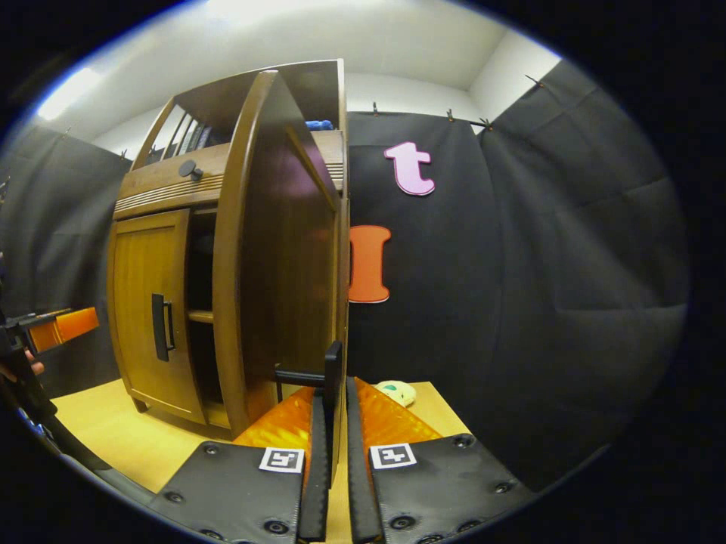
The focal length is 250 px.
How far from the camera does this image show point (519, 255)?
2.666 feet

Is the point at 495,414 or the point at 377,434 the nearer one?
the point at 377,434

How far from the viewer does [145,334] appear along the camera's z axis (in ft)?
1.00

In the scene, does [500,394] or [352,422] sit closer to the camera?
[352,422]

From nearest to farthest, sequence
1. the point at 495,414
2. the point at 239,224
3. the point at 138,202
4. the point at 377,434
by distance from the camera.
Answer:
1. the point at 377,434
2. the point at 239,224
3. the point at 138,202
4. the point at 495,414

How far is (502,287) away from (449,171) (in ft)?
1.89

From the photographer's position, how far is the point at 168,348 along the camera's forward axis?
0.30 metres

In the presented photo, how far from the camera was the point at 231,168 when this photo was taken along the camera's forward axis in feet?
0.34

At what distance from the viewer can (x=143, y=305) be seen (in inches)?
12.05

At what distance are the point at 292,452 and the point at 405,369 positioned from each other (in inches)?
33.57

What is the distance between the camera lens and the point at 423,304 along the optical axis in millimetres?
846

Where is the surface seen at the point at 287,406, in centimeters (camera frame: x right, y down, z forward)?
(-3.6, 7.8, 10.1)

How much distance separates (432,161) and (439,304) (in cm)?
66.3

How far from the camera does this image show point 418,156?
2.942ft

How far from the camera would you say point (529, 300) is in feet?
2.48

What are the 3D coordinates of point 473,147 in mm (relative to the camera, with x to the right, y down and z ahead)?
(549, -663, 927)

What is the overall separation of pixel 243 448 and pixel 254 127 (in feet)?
0.58

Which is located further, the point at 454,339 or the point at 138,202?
the point at 454,339

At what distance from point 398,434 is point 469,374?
37.22 inches

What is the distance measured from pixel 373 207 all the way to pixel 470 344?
2.290 feet

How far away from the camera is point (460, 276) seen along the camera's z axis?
2.830 ft

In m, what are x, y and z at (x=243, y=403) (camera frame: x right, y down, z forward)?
(-0.061, 0.080, 0.099)

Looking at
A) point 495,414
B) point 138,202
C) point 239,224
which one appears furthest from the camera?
point 495,414
